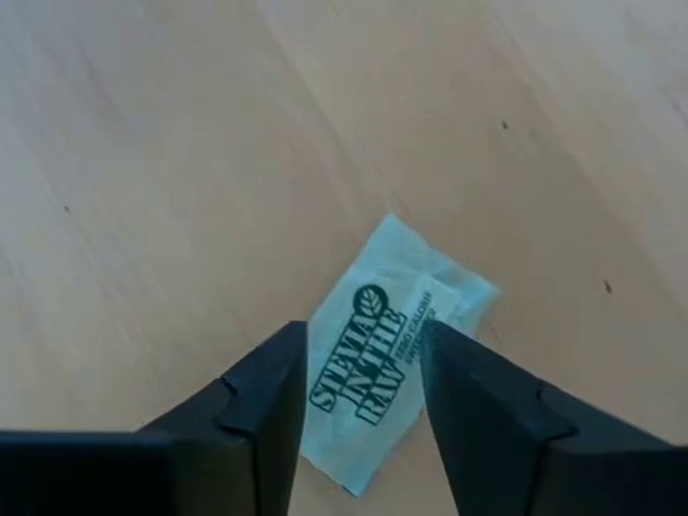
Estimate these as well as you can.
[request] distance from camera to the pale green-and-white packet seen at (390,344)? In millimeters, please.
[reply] Approximately 118 mm.
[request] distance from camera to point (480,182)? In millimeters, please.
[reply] Approximately 125 mm.
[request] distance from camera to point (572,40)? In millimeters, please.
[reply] Approximately 128 mm.
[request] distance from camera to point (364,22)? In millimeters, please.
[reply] Approximately 127 mm.
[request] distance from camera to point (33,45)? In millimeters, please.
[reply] Approximately 124 mm.
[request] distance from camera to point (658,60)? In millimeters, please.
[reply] Approximately 128 mm.
